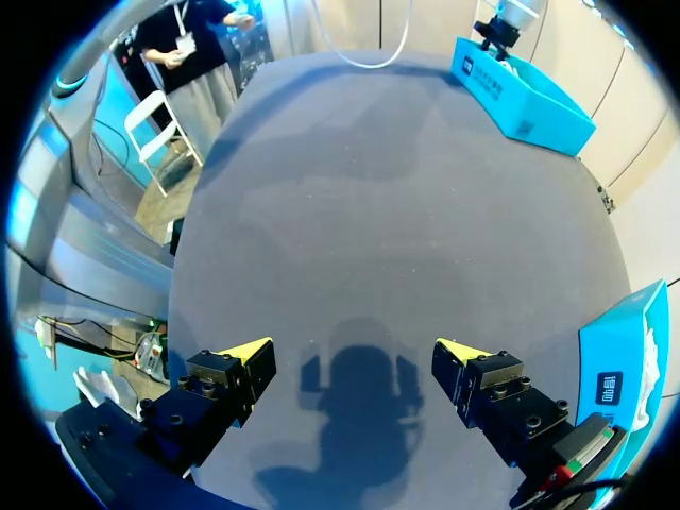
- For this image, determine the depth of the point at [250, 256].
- 27.6 centimetres
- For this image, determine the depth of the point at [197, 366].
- 6.4 centimetres
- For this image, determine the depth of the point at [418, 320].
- 24.0 centimetres
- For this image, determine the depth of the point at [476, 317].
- 23.7 centimetres
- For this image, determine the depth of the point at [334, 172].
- 31.8 centimetres
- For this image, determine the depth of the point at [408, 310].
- 24.5 centimetres
